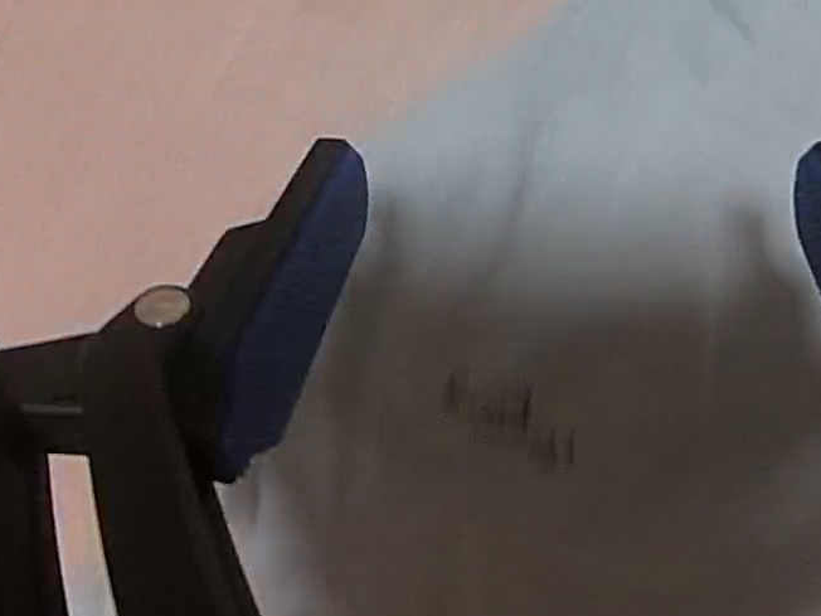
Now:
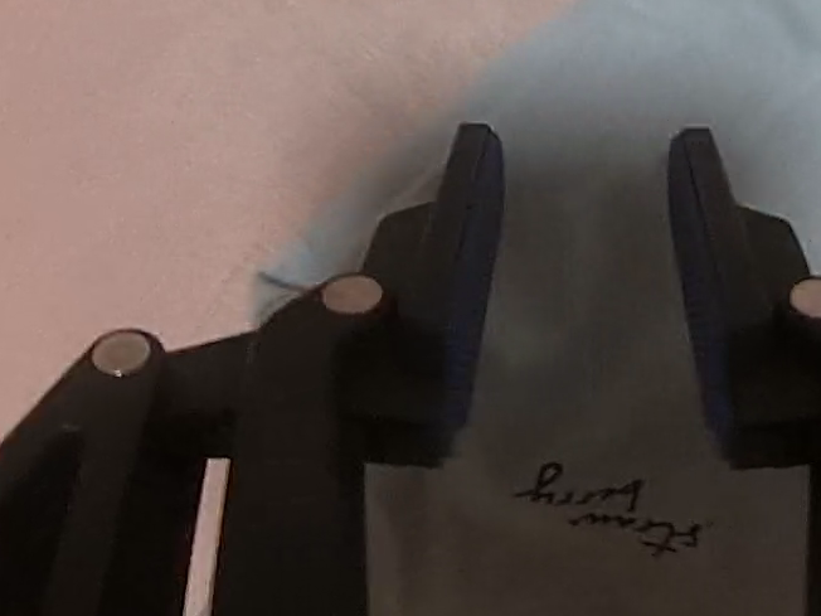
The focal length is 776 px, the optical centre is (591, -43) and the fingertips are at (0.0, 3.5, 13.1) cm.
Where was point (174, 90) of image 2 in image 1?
[200, 90]
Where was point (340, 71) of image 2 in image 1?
[337, 84]
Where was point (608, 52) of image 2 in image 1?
[537, 83]
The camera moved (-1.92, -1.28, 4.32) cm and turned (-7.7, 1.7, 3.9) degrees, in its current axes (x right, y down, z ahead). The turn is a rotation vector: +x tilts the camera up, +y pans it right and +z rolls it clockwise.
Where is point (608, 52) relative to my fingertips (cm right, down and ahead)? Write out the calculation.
Match in image 1: (537, 83)
Lens distortion: small
With the camera's turn undone = (537, 83) rotated by (7.7, -1.7, -3.9) degrees = (520, -18)
Disparity in x = 520 − 608 = -88 px
Pixels from centre = 520 − 591 = -71 px
Depth = (focal length × move right − pixels from centre × move ahead) / disparity = (776 × (-1.92) − (-71) × 4.32) / (-88) = (-1489.92 − (-306.72)) / (-88) = -1183.2 / (-88) = 13.4 cm
Right of the camera = (x − centre x) × depth / focal length = (608 − 591) × 13.4 / 776 = 0.3 cm
Down from the camera = (y − centre y) × depth / focal length = (52 − (-43)) × 13.4 / 776 = 1.6 cm
From the fingertips = (right, down, depth) − fingertips = (0.3, 1.6, 13.4) − (0.0, 3.5, 13.1) = (0.3, -1.9, 0.3) cm
Between the fingers? maybe
